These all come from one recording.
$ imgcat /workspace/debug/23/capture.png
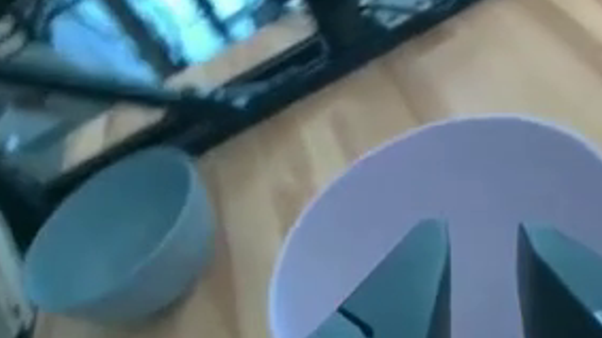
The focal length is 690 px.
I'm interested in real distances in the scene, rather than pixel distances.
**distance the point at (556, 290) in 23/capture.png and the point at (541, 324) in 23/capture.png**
about 1 centimetre

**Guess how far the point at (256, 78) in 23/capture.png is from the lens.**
about 74 centimetres

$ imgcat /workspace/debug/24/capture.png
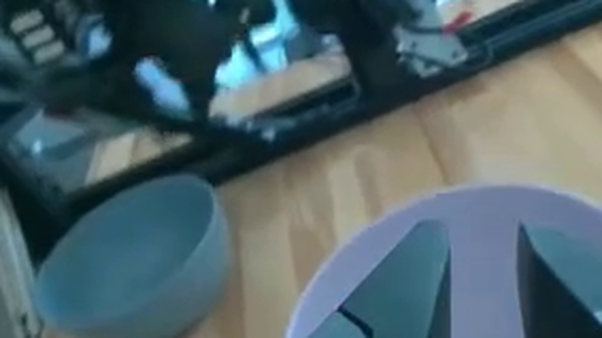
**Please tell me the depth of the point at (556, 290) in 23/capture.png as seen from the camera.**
about 8 centimetres

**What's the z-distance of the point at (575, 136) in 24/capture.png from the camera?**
about 54 centimetres

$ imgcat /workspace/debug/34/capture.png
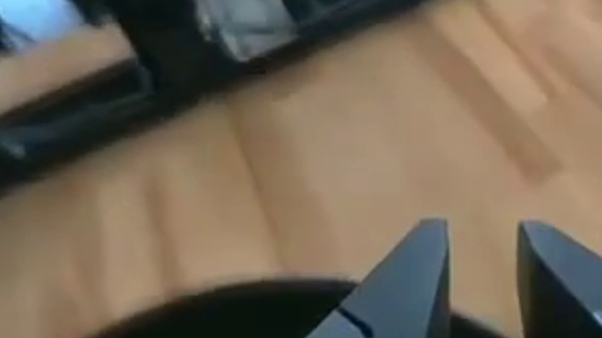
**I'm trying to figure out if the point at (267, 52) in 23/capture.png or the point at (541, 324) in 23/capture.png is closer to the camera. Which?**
the point at (541, 324) in 23/capture.png

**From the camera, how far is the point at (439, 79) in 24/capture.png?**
about 67 centimetres

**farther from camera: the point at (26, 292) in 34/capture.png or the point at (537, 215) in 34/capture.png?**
the point at (26, 292) in 34/capture.png

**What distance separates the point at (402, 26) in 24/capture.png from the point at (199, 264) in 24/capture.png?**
about 33 centimetres

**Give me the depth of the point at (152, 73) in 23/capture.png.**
about 181 centimetres

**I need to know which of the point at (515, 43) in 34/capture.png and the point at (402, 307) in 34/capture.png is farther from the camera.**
the point at (515, 43) in 34/capture.png

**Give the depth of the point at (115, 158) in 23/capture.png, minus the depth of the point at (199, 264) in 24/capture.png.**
24 centimetres

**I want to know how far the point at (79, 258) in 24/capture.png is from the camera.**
about 61 centimetres

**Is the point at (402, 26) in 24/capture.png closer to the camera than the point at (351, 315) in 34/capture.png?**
no

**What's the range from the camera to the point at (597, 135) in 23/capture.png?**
about 47 centimetres

